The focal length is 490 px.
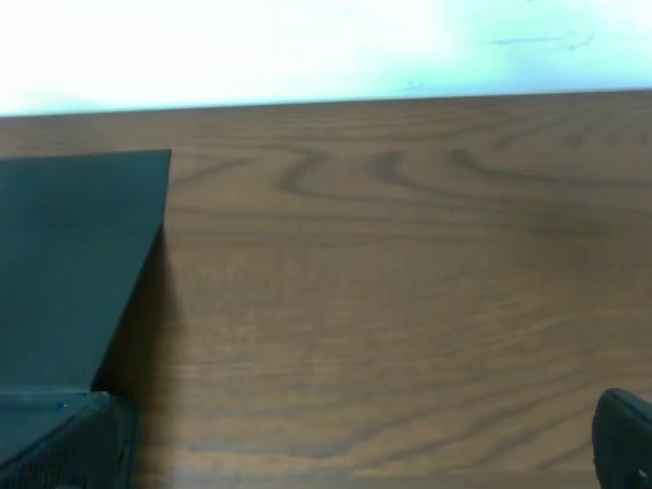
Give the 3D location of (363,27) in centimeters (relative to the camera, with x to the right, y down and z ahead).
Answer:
(3.4, -19.5, 44.0)

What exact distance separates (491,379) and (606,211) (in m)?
0.19

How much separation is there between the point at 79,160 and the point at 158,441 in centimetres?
28.9

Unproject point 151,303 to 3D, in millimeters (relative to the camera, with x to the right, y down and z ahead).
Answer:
(-153, 52, 437)

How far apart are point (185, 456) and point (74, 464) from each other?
332 mm

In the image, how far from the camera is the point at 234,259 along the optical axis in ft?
1.46

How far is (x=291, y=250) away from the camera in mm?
444

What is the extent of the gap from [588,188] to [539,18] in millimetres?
159

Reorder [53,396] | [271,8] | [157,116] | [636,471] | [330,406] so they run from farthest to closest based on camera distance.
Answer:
[157,116] > [271,8] > [330,406] > [53,396] > [636,471]

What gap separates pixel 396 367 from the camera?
0.40 meters

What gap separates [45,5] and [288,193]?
260mm

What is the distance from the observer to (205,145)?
1.631ft

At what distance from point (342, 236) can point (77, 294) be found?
0.22 metres

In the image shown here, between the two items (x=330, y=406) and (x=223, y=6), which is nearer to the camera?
(x=330, y=406)

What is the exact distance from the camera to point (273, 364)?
15.98 inches

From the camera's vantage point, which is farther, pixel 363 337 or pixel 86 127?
pixel 86 127

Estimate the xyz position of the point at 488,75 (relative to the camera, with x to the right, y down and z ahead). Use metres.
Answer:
(0.163, -0.169, 0.483)

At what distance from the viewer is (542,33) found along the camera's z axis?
438mm

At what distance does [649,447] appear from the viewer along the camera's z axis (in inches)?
2.80

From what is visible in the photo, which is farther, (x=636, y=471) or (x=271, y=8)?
(x=271, y=8)

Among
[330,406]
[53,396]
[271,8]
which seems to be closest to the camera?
[53,396]

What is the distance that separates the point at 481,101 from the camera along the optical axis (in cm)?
48.7

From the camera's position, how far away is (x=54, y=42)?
0.46m
